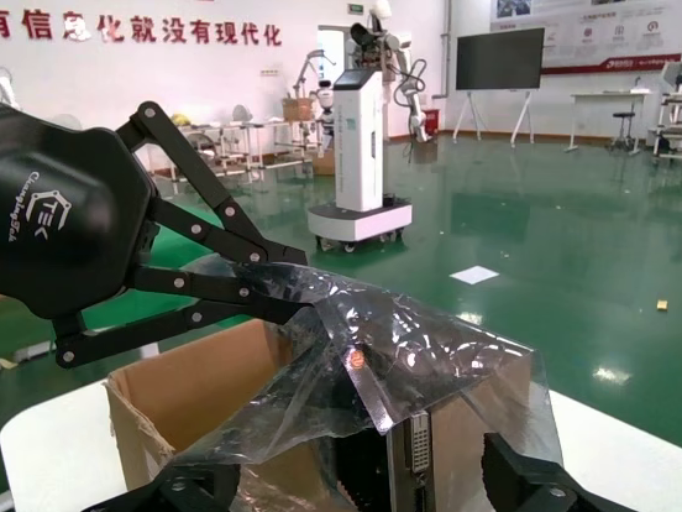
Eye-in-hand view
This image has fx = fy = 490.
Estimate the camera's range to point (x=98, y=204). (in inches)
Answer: around 7.3 inches
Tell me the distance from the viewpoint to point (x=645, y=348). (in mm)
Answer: around 1973 millimetres
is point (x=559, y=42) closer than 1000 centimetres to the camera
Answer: yes
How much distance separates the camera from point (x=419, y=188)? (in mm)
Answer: around 4624 millimetres
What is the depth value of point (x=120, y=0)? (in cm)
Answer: around 451.8 centimetres
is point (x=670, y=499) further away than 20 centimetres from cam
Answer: yes
